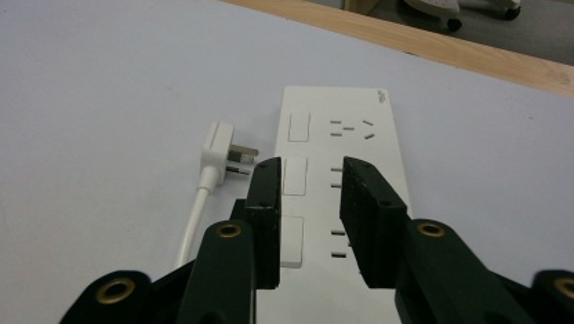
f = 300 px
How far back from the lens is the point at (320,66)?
30.7 cm
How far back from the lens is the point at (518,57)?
34.0 cm
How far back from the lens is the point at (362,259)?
8.5 cm
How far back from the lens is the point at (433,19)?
161.7 cm
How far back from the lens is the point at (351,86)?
28.5 cm
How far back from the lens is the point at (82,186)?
22.0 cm
